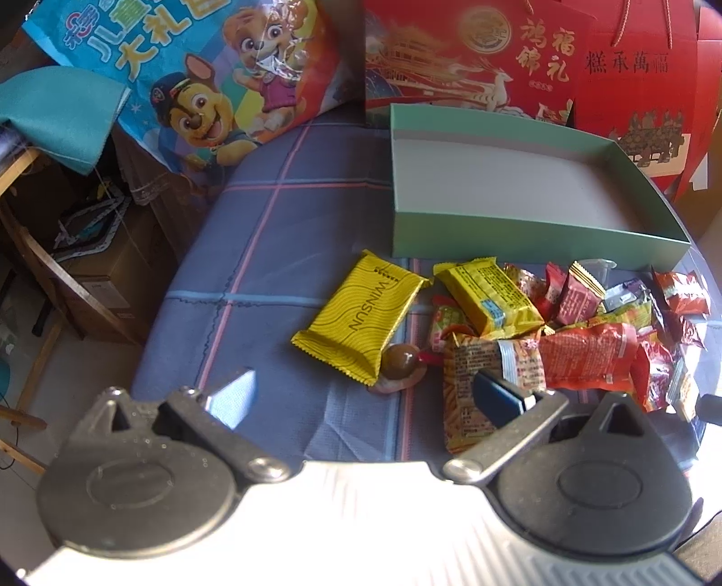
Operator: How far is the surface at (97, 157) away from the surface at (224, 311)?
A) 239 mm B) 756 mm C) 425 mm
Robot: A)
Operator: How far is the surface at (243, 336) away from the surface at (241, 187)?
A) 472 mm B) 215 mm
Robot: B)
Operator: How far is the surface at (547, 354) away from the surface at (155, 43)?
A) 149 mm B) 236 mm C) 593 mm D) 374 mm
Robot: C)
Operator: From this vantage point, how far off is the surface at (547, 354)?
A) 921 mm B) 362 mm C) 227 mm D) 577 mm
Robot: C)
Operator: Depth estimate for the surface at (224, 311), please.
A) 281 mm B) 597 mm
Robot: A)
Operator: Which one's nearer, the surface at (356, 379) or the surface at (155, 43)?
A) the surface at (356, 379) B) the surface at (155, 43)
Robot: A)
